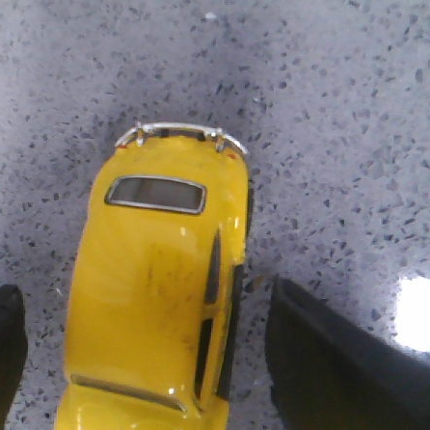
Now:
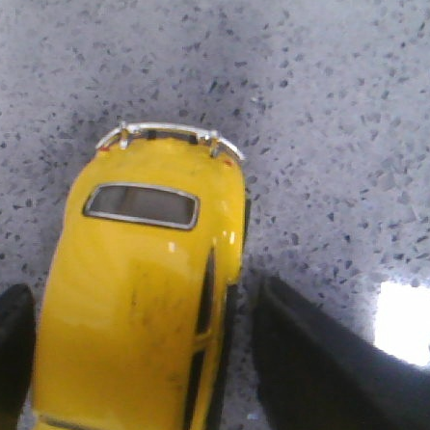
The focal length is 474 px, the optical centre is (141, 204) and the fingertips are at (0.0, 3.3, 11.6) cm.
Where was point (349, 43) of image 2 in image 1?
[341, 47]
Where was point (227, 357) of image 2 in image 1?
[234, 329]
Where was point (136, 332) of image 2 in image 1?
[153, 301]
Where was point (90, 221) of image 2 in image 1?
[111, 208]
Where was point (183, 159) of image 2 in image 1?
[192, 154]
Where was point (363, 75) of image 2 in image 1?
[354, 76]
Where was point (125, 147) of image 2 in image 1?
[141, 145]
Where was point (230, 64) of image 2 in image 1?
[235, 68]
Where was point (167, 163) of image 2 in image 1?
[178, 157]
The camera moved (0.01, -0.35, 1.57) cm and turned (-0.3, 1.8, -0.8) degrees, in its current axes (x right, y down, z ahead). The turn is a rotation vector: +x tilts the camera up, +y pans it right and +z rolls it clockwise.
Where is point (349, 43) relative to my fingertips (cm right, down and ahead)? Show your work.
Same point in image 1: (341, 47)
Lens distortion: small
Corrected for the turn = (341, 47) rotated by (0.3, -1.8, 0.8) degrees = (326, 49)
Disparity in x = 326 - 349 = -23 px
Pixels from centre = 326 - 141 = 185 px
Depth = (focal length × move right - pixels from centre × move ahead) / disparity = (474 × 0.01 - 185 × 1.57) / (-23) = (4.74 - 290.45) / (-23) = -285.71 / (-23) = 12.4 cm
Right of the camera = (x - centre x) × depth / focal length = (349 - 141) × 12.4 / 474 = 5.4 cm
Down from the camera = (y - centre y) × depth / focal length = (43 - 204) × 12.4 / 474 = -4.2 cm
From the fingertips = (right, down, depth) - fingertips = (5.4, -4.2, 12.4) - (0.0, 3.3, 11.6) = (5.4, -7.5, 0.8) cm
Between the fingers? no
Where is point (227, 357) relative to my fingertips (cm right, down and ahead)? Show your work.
Same point in image 1: (234, 329)
Lens distortion: small
Corrected for the turn = (234, 329) rotated by (0.3, -1.8, 0.8) degrees = (217, 327)
Disparity in y = 327 - 357 = -30 px
Pixels from centre = 327 - 204 = 123 px
Depth = (focal length × move down - pixels from centre × move ahead) / disparity = (474 × (-0.35) - 123 × 1.57) / (-30) = (-165.9 - 193.11) / (-30) = -359.01 / (-30) = 12.0 cm
Right of the camera = (x - centre x) × depth / focal length = (227 - 141) × 12.0 / 474 = 2.2 cm
Down from the camera = (y - centre y) × depth / focal length = (357 - 204) × 12.0 / 474 = 3.9 cm
From the fingertips = (right, down, depth) - fingertips = (2.2, 3.9, 12.0) - (0.0, 3.3, 11.6) = (2.2, 0.6, 0.4) cm
Between the fingers? maybe
